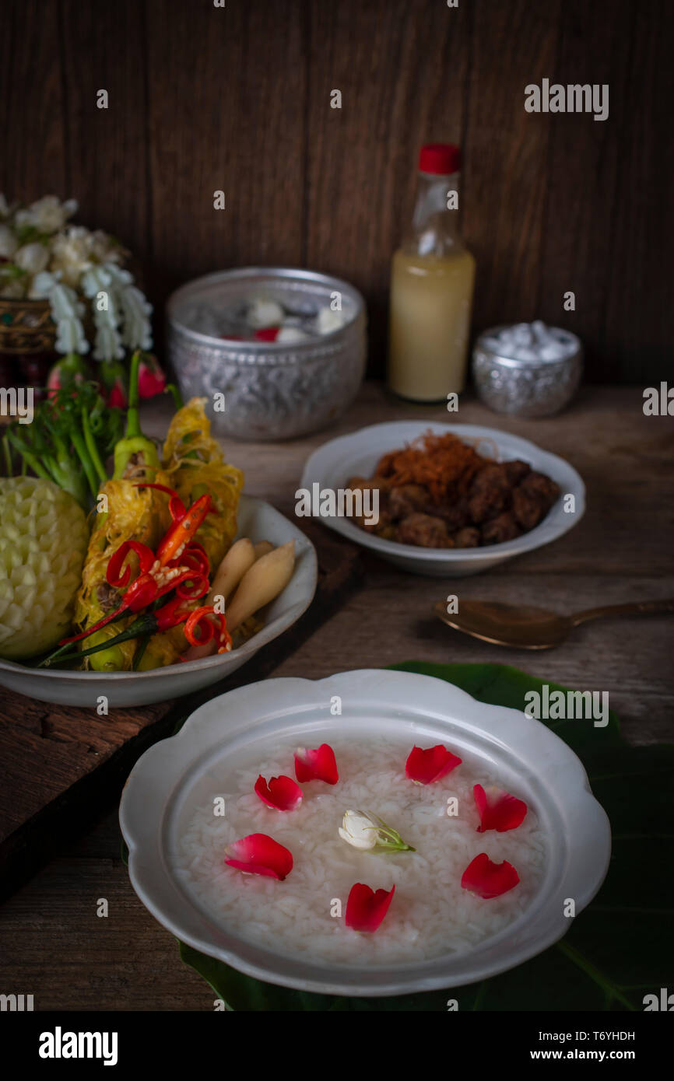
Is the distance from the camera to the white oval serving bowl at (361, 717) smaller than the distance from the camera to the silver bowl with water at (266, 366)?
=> yes
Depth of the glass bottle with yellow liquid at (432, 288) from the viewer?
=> Approximately 105.0 cm.
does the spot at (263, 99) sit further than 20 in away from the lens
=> yes
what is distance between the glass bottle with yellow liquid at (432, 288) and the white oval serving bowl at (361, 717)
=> Just about 41.1 cm.
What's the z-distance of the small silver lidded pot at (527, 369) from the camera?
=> 105.1 cm from the camera.
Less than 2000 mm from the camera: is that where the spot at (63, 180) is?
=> yes
